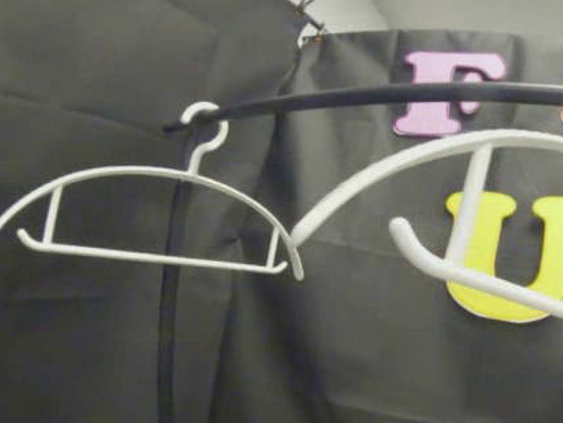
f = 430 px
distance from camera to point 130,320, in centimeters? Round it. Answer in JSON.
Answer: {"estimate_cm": 83}
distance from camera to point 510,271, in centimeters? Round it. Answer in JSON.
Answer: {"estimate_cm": 79}
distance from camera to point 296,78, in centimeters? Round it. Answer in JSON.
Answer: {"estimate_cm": 130}
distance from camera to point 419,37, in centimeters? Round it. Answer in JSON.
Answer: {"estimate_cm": 117}
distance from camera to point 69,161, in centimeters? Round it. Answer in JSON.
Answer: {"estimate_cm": 73}
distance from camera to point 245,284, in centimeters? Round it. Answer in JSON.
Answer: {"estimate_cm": 104}
